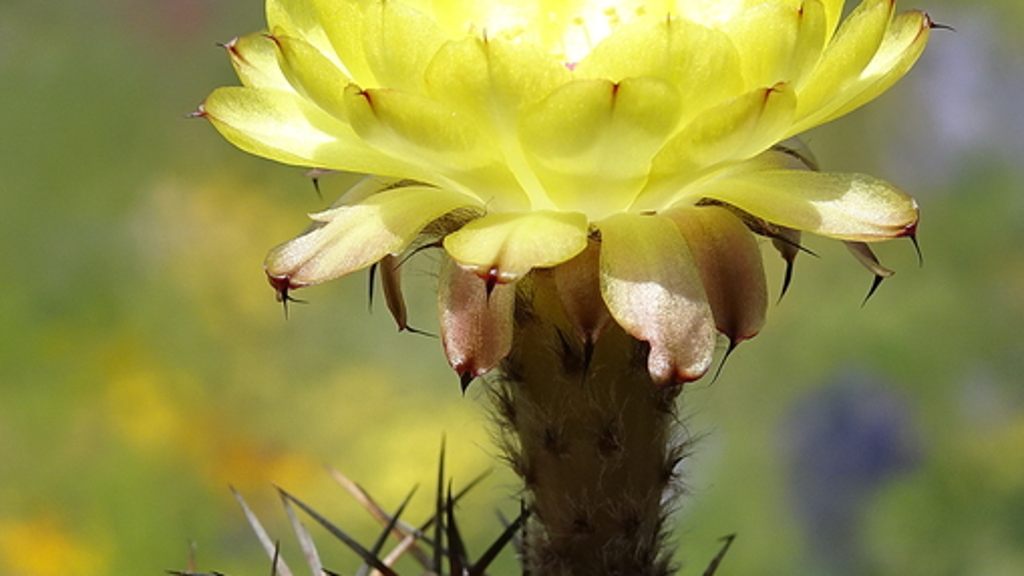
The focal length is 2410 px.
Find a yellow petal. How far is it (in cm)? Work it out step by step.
Pixel: (359, 234)
Opposite edges: (270, 274), (467, 198)
Apparent size = sqrt((467 - 270)**2 + (274 - 198)**2) = 211 px
Actual size ~ 1.4 cm
Distance from the camera = focal length * actual size / apparent size = 2410 * 1.4 / 211 = 16.0 cm
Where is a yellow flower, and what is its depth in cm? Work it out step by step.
Pixel: (574, 117)
Opposite edges: (200, 111), (912, 63)
Apparent size = sqrt((912 - 200)**2 + (111 - 63)**2) = 714 px
Actual size ~ 4.6 cm
Distance from the camera = focal length * actual size / apparent size = 2410 * 4.6 / 714 = 15.5 cm
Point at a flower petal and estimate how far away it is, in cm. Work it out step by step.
Pixel: (821, 202)
Opposite edges: (709, 186), (918, 216)
Apparent size = sqrt((918 - 709)**2 + (216 - 186)**2) = 211 px
Actual size ~ 1.4 cm
Distance from the camera = focal length * actual size / apparent size = 2410 * 1.4 / 211 = 16.0 cm
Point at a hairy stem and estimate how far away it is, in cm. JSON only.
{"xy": [586, 468], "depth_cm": 17.3}
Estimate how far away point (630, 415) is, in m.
0.171
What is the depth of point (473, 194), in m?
0.158
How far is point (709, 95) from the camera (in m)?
0.153
